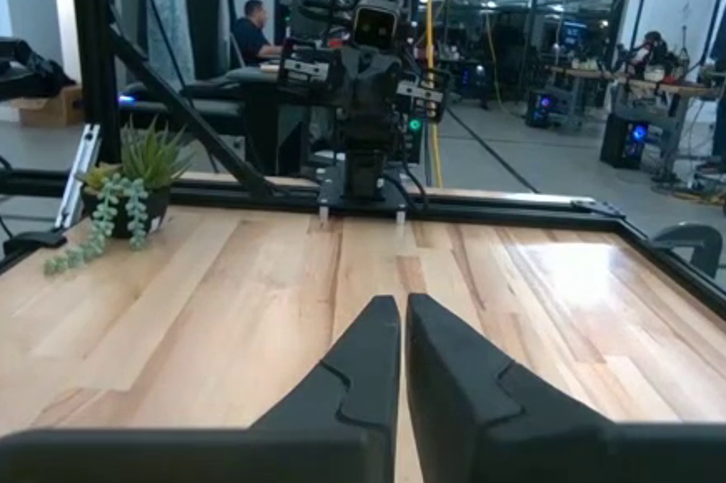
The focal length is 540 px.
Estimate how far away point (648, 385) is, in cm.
42.0
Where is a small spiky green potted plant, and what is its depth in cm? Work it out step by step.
Pixel: (125, 187)
Endpoints: (84, 189), (159, 225)
Size in the image = √((159 - 84)² + (225 - 189)²) = 83 px
Real size ≈ 9.1 cm
Depth = focal length · real size / size in the image = 540 · 9.1 / 83 = 59.2 cm
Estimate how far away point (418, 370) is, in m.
0.088
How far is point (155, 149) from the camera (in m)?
0.626
